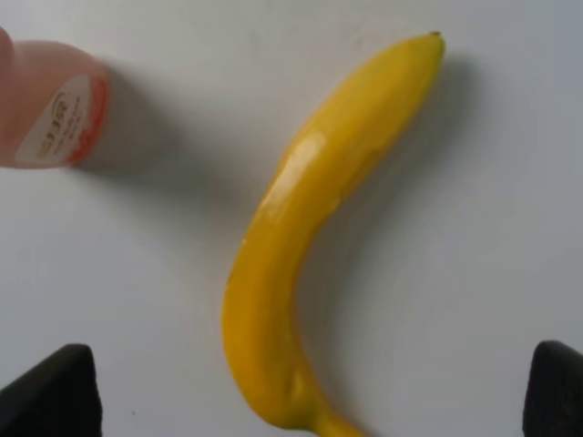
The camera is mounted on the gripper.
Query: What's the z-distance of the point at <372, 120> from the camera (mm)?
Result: Roughly 242 millimeters.
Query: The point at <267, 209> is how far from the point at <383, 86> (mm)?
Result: I get 74 millimeters.
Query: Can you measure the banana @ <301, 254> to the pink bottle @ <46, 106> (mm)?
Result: About 119 millimeters, straight-line.
